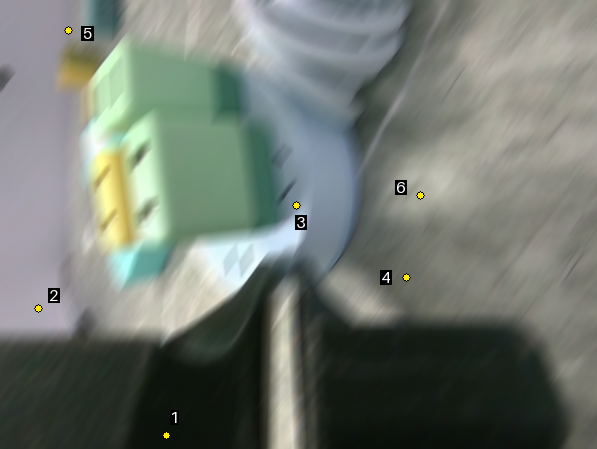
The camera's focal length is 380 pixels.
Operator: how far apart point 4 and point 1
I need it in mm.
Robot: Straight line: 108 millimetres.
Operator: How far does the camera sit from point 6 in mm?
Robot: The camera is 131 millimetres from point 6.
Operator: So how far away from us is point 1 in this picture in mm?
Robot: Around 44 millimetres.
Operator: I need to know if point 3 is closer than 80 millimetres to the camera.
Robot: No
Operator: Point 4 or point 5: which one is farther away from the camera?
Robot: Farther: point 5
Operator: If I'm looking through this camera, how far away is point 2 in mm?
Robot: Close to 749 millimetres.
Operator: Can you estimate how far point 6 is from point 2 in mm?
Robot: Estimated: 846 millimetres.
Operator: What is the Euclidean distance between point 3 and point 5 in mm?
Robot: I get 714 millimetres.
